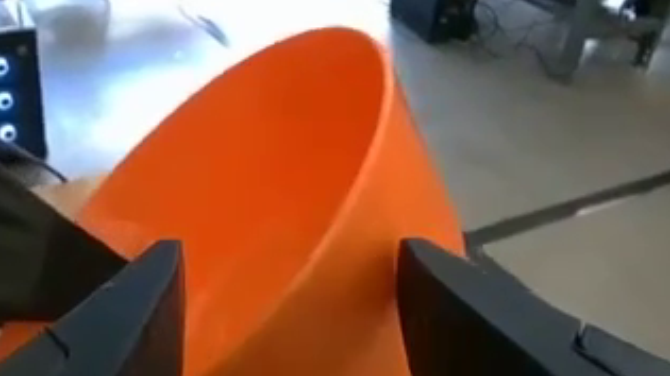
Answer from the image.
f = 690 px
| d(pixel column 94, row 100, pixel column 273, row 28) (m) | 1.20 |
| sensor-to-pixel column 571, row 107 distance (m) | 3.17 |
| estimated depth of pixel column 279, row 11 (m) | 3.86 |
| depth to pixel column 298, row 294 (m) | 0.11 |
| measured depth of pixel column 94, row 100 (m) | 2.76 |
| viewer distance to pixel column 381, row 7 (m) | 4.09 |
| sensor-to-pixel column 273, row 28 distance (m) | 3.64 |
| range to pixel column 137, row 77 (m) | 2.98 |
